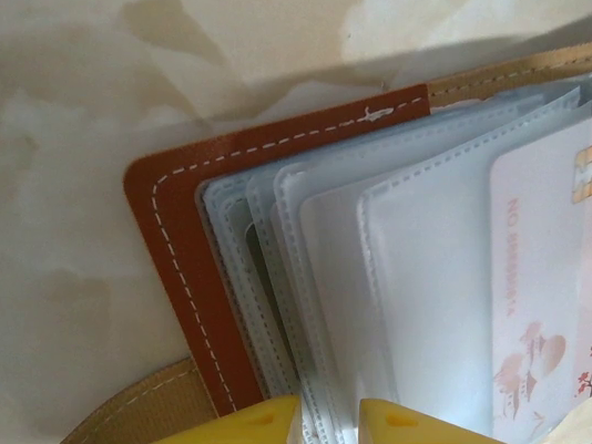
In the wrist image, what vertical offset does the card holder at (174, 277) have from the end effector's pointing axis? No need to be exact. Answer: Up: 3cm
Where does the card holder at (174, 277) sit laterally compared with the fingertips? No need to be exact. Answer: Left: 3cm
